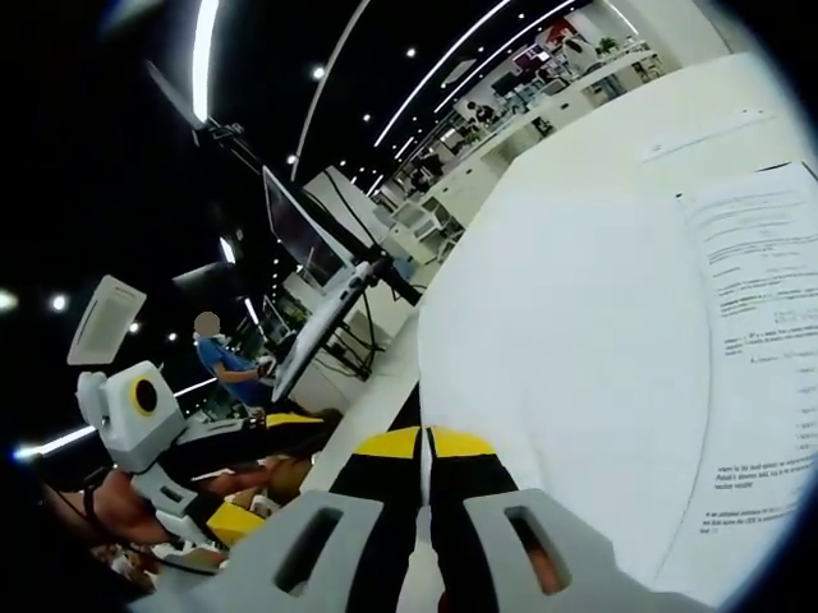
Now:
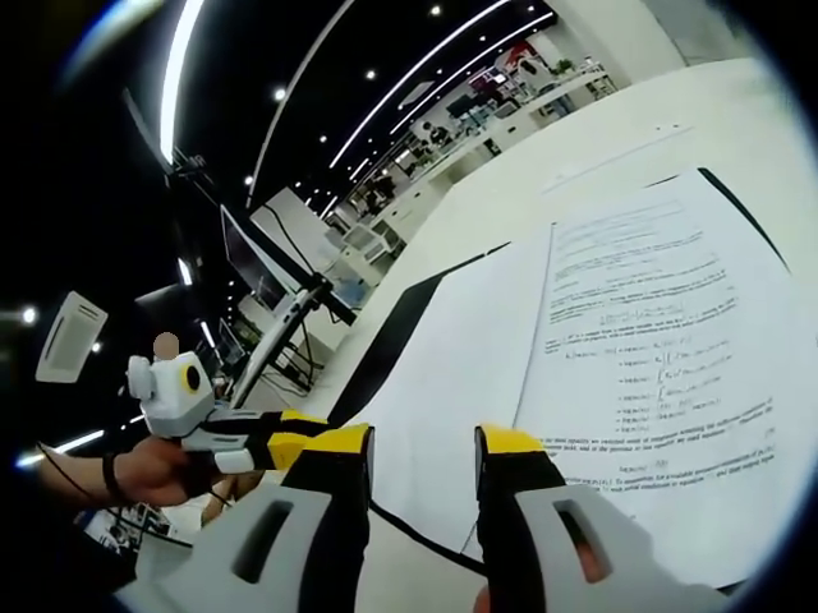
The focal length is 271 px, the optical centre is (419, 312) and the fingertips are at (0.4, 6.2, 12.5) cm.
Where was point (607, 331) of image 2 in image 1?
[782, 331]
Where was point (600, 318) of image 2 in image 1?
[773, 315]
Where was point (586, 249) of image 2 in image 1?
[732, 230]
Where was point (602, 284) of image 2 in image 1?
[764, 273]
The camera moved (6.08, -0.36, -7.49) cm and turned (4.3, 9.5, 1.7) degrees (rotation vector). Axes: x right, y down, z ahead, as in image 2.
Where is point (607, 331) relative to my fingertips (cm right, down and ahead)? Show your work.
Same point in image 1: (782, 331)
Lens distortion: too large to triangulate
Depth: about 13.2 cm
Right of the camera: about 11.2 cm
Down from the camera: about 1.1 cm
From the fingertips = (right, down, depth) - fingertips = (11.2, 1.1, 13.2) - (0.4, 6.2, 12.5) = (10.8, -5.1, 0.7) cm
If I closed now, would that point be between the fingertips? no
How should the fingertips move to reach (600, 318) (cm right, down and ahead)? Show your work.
Same point in image 1: (773, 315)
Lens distortion: too large to triangulate
Depth: about 14.2 cm
Right of the camera: about 11.3 cm
Down from the camera: about 0.4 cm
From the fingertips = (right, down, depth) - fingertips = (11.3, 0.4, 14.2) - (0.4, 6.2, 12.5) = (10.9, -5.8, 1.7) cm
If I closed now, would that point be between the fingertips? no
